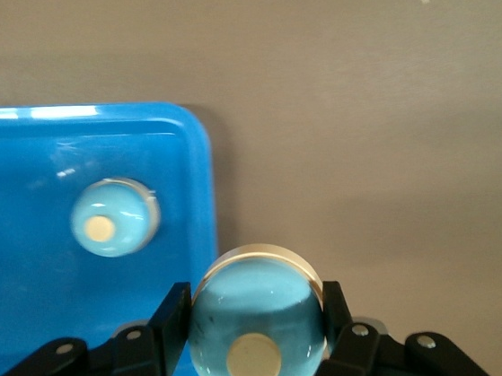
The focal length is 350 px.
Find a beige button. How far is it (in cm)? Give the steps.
Pixel: (253, 357)
Edges: (227, 358), (280, 358)
Apparent span = 280 - 227 = 53 px
True span: about 2.0 cm
Distance = focal length * true span / apparent span = 350 * 2.0 / 53 = 13.2 cm
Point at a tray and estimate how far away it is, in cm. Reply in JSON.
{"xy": [54, 290], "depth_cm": 30.2}
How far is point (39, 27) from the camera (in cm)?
27.4
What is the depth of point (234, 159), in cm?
29.9
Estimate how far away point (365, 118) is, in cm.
30.1
